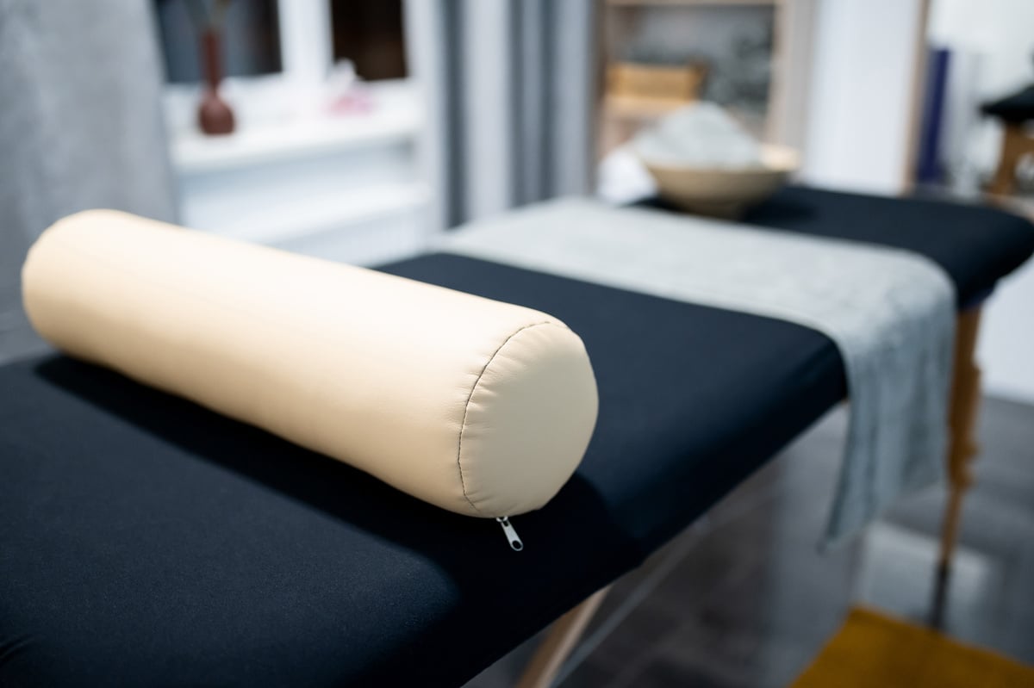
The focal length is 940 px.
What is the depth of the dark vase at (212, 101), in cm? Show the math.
Opposite edges: (203, 32), (222, 135)
Real size ≈ 28.0 cm
Size in pixels = √((222 - 203)² + (135 - 32)²) = 105 px
Depth = focal length × real size / size in pixels = 940 × 28.0 / 105 = 250.7 cm
